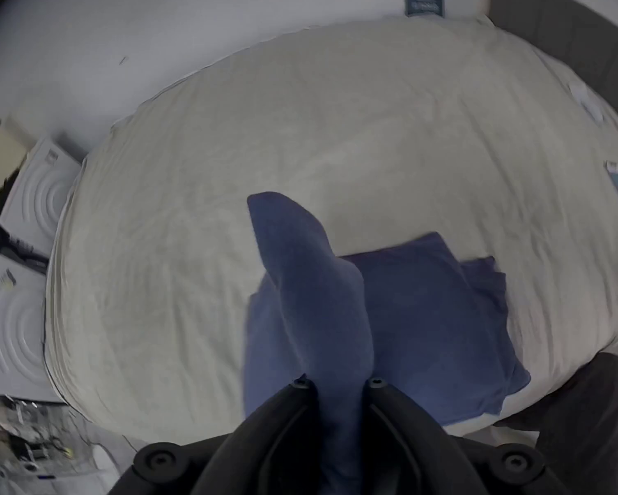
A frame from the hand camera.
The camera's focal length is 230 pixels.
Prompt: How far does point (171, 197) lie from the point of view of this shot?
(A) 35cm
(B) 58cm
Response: A

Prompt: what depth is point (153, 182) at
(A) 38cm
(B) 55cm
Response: A

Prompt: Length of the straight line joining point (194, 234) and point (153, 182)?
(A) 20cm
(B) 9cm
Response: A

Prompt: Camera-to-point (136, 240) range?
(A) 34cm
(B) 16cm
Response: A

